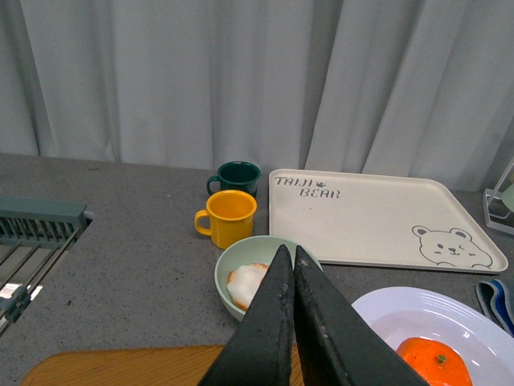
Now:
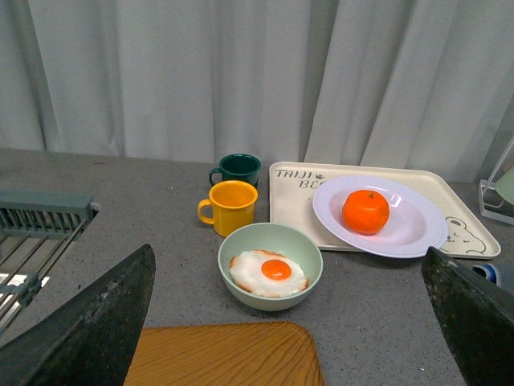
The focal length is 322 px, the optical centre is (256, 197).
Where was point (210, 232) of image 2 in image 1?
[207, 244]
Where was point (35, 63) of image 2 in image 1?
[28, 66]
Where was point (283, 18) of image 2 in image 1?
[285, 22]
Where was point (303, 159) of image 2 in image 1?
[303, 166]
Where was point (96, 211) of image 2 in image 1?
[90, 220]
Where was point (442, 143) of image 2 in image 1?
[447, 151]
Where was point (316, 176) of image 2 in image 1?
[317, 184]
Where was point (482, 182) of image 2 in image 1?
[487, 191]
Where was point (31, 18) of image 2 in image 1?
[24, 19]
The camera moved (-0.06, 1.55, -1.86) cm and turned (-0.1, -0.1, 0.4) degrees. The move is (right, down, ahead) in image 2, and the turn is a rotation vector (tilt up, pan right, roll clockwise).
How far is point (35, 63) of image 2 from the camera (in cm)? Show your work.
In image 1: (28, 66)
Lens distortion: small
With the camera's turn undone = (28, 66) rotated by (0.1, 0.1, -0.4) degrees = (28, 67)
Shift in x = 28 - 35 = -7 px, too small to triangulate
Depth by eye ≈ 63.9 cm
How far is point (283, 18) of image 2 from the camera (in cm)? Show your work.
In image 1: (285, 22)
Lens distortion: small
With the camera's turn undone = (285, 22) rotated by (0.1, 0.1, -0.4) degrees = (284, 21)
Shift in y = 21 - 18 = 3 px, too small to triangulate
Depth by eye ≈ 55.1 cm
